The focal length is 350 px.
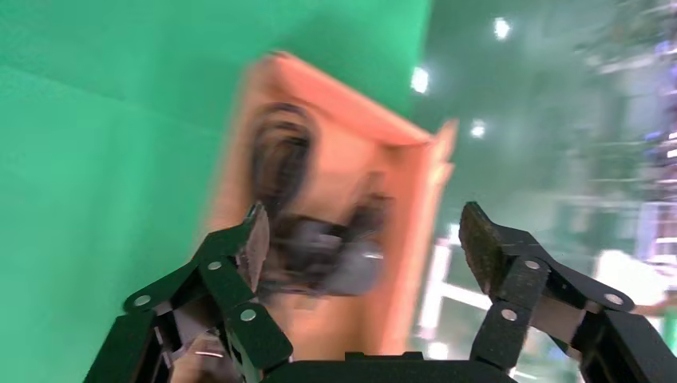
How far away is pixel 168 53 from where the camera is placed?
0.241 metres

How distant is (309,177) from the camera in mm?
318

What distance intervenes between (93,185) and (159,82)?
8.0 centimetres

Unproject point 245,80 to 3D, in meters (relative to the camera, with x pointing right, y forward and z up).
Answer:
(-0.076, 0.278, 0.092)

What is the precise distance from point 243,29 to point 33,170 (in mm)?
172

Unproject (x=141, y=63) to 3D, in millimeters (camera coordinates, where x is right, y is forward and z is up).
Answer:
(-133, 231, 88)

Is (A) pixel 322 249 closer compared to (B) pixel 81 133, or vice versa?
(B) pixel 81 133

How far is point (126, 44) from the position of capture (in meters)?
0.225

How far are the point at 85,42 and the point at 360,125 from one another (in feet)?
0.725

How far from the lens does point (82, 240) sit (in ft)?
0.696

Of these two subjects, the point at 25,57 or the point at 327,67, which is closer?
the point at 25,57

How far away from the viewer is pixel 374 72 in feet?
1.221

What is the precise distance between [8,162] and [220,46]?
0.152 m

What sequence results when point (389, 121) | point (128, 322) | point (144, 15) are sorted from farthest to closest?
point (389, 121) > point (144, 15) > point (128, 322)

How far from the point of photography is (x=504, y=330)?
8.0cm

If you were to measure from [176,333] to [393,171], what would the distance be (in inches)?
12.24

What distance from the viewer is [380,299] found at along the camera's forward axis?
0.361m

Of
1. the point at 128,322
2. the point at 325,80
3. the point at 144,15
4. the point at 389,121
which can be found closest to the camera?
the point at 128,322

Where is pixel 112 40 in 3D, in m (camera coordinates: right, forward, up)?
(-0.146, 0.220, 0.099)

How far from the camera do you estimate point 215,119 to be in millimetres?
263

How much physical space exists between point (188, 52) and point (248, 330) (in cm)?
23.3

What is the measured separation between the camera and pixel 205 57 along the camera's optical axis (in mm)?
258
